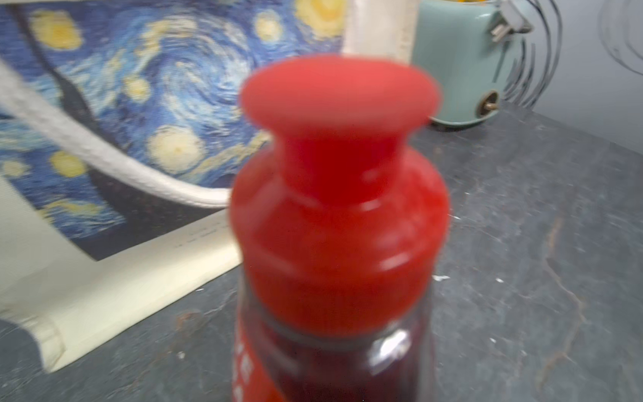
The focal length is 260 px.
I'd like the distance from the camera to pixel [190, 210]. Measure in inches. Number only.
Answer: 7.8
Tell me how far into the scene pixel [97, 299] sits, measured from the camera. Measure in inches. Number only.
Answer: 8.5
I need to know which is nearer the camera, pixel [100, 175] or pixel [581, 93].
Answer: pixel [100, 175]
